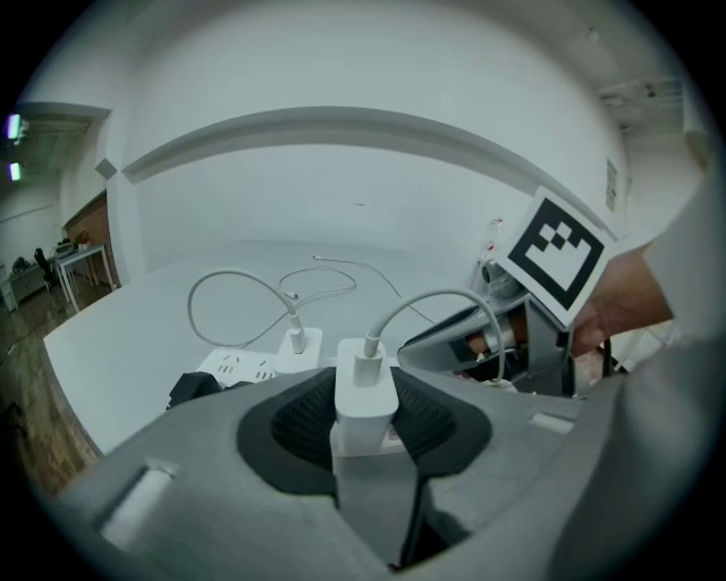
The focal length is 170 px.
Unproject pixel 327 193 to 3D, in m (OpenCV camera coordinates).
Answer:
(-0.205, -0.555, 0.936)

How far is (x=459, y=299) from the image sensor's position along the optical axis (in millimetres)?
412

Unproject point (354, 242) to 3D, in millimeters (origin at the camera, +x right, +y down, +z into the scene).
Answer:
(-46, -278, 1053)

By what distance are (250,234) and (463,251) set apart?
147.0 cm

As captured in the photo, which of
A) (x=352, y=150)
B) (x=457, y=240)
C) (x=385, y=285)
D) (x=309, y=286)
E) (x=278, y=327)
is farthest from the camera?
(x=457, y=240)

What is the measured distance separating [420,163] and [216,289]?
114.4 cm

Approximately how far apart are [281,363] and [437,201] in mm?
1155

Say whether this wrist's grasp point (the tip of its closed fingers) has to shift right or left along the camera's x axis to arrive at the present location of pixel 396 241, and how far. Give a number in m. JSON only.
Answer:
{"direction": "right", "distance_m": 0.212}

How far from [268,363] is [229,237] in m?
1.286

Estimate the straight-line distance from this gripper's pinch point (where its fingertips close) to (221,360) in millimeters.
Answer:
153

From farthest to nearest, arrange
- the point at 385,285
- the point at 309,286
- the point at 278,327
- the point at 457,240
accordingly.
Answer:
the point at 457,240 → the point at 385,285 → the point at 309,286 → the point at 278,327

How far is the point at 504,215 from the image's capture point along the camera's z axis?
0.960m

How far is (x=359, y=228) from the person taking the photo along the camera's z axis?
1.022 m

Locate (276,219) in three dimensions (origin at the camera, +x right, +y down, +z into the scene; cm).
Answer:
(-54.7, -42.8, 98.6)

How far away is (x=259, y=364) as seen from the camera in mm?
144

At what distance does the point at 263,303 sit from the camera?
1.002 feet

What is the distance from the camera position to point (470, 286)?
117.5 cm

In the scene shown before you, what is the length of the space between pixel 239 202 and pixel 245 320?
110.6 centimetres

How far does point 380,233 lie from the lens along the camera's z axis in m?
1.032

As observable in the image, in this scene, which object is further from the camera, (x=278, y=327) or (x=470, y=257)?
(x=470, y=257)

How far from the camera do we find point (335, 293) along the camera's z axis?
38.0 centimetres

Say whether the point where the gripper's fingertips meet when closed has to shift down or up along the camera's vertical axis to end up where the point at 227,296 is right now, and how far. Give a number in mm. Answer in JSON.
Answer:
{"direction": "up", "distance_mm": 31}

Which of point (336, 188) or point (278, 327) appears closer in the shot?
point (278, 327)

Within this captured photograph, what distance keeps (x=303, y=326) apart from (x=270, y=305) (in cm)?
9.3

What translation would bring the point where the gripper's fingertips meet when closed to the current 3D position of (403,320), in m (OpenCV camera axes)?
(0.069, 0.010, 0.197)

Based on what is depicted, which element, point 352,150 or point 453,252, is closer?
point 352,150

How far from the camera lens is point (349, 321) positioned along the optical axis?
0.941 ft
